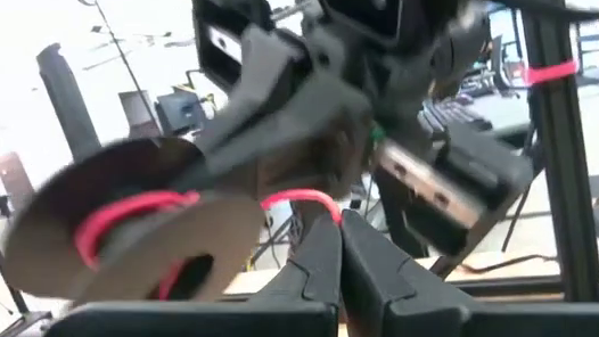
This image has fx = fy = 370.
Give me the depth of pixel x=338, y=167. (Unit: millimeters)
161 millimetres
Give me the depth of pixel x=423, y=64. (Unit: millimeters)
164 millimetres
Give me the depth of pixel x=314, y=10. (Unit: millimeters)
172 millimetres
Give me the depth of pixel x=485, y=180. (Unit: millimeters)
135 millimetres
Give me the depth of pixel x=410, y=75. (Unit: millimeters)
160 millimetres
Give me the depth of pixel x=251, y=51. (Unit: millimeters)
162 millimetres
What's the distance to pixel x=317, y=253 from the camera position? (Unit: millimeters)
75 millimetres
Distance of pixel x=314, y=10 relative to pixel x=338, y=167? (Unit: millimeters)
75 millimetres
